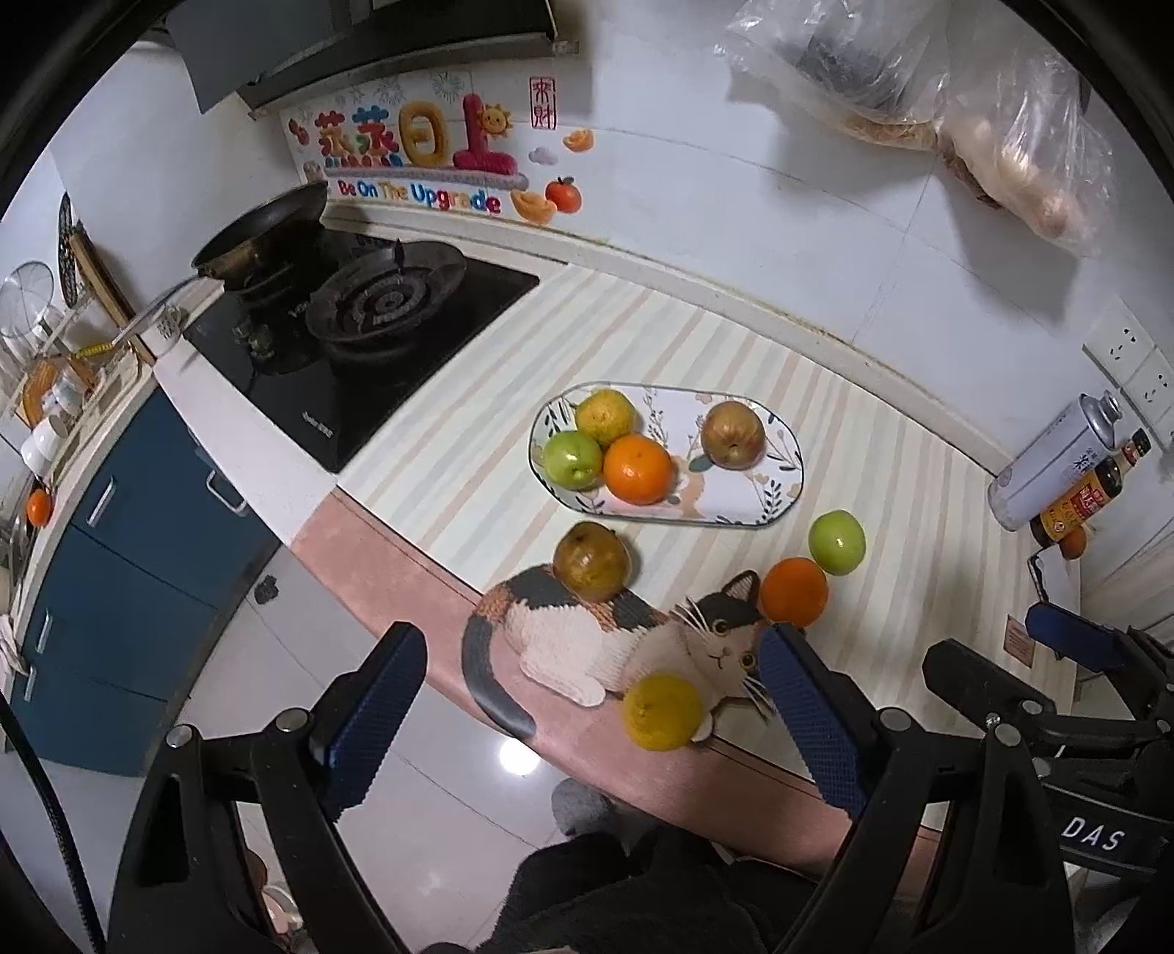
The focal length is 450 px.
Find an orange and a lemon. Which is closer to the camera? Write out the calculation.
Orange: pixel (637, 468), depth ~ 39.3 cm
Lemon: pixel (662, 707), depth ~ 29.4 cm
Depths: 29.4 < 39.3
Answer: lemon
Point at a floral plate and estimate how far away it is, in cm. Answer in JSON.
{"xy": [706, 494], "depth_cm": 43.6}
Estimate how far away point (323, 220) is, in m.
0.81
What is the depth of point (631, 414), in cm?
42.9
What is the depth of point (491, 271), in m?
0.63
